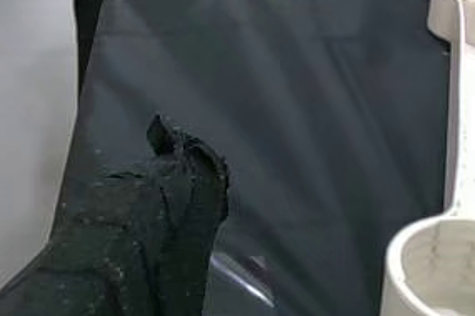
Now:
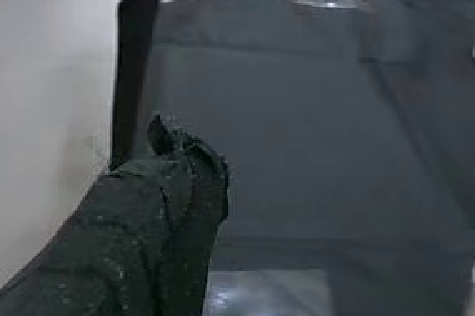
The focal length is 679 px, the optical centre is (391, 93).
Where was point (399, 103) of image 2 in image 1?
[349, 80]
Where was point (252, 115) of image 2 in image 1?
[196, 102]
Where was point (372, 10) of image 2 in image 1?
out of view
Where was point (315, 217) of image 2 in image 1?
[257, 202]
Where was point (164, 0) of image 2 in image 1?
out of view
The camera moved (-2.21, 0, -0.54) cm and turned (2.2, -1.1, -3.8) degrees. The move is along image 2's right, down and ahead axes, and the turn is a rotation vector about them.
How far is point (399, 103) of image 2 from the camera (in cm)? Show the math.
In image 1: (349, 80)
Lens distortion: small
Without the rotation = (349, 80) rotated by (-2.2, 1.1, 3.8) degrees = (362, 104)
Disparity in x = 362 − 399 = -37 px
Pixels from centre = 362 − 391 = -29 px
Depth = (focal length × move right − pixels from centre × move ahead) / disparity = (679 × (-2.21) − (-29) × (-0.54)) / (-37) = (-1500.59 − 15.66) / (-37) = -1516.25 / (-37) = 41.0 cm
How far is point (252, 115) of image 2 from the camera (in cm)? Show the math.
In image 1: (196, 102)
Lens distortion: small
Without the rotation = (196, 102) rotated by (-2.2, 1.1, 3.8) degrees = (209, 116)
Disparity in x = 209 − 252 = -43 px
Pixels from centre = 209 − 391 = -182 px
Depth = (focal length × move right − pixels from centre × move ahead) / disparity = (679 × (-2.21) − (-182) × (-0.54)) / (-43) = (-1500.59 − 98.28) / (-43) = -1598.87 / (-43) = 37.2 cm
